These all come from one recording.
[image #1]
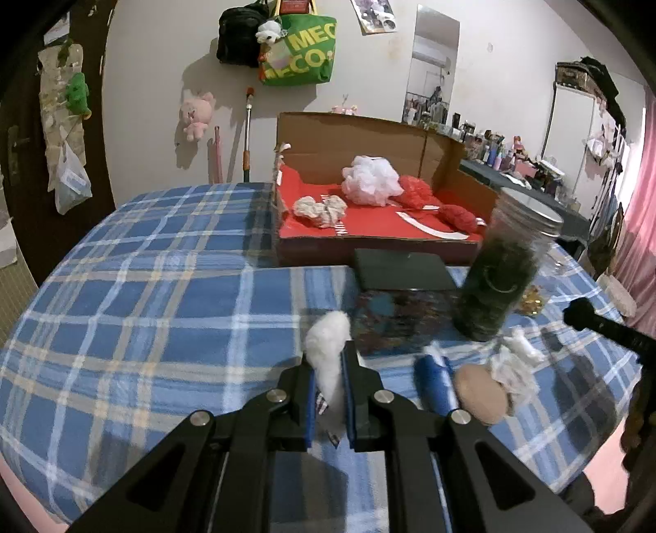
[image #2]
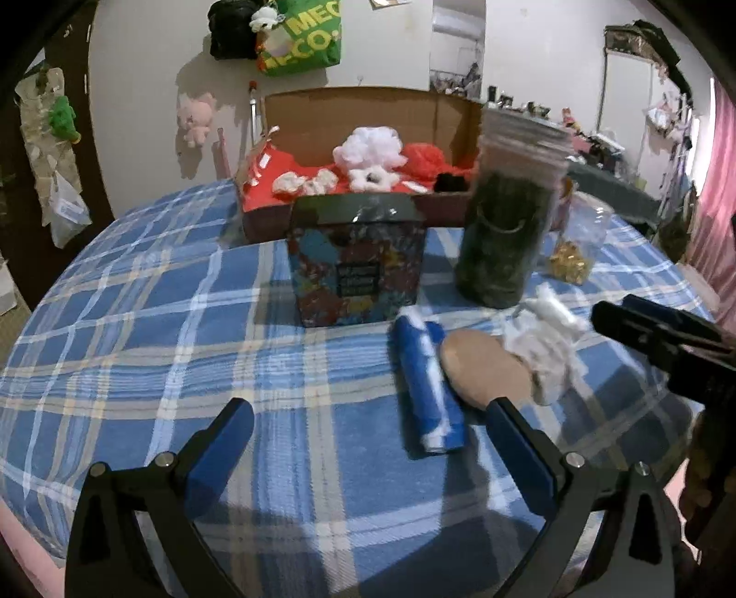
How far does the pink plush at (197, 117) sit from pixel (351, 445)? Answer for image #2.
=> Roughly 1355 millimetres.
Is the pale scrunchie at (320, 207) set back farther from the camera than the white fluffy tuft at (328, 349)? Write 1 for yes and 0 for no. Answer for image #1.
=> 1
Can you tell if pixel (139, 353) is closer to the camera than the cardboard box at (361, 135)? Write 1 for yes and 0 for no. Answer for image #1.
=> 1
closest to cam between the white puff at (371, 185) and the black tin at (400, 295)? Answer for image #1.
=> The black tin.
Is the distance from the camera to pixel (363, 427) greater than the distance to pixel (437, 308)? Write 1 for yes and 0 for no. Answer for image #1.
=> 0
